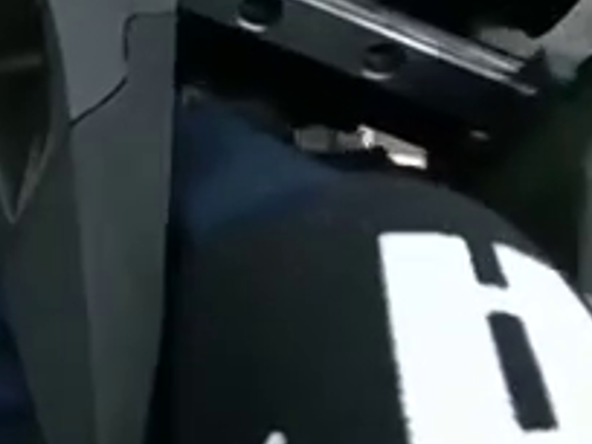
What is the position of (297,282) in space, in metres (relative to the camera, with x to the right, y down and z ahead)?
(0.000, 0.006, 0.089)

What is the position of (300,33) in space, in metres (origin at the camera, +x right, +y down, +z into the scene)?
(0.000, -0.027, 0.144)

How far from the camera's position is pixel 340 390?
78 mm

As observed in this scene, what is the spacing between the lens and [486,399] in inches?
2.98

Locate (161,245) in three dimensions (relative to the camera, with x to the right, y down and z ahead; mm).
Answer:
(-14, 2, 98)

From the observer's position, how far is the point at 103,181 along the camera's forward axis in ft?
0.319

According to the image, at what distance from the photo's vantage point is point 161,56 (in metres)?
0.106

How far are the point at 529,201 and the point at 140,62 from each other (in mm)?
60

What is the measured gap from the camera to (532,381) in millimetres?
78

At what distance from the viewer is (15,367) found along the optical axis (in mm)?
104

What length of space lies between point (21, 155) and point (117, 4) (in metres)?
0.019

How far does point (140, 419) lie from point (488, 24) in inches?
3.76

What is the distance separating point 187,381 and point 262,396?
0.010m

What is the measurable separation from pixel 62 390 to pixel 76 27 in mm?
39

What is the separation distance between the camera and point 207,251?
0.319ft

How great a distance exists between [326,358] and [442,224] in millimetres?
21

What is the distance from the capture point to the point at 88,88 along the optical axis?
10.0 centimetres

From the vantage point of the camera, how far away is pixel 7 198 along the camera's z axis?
10.3cm
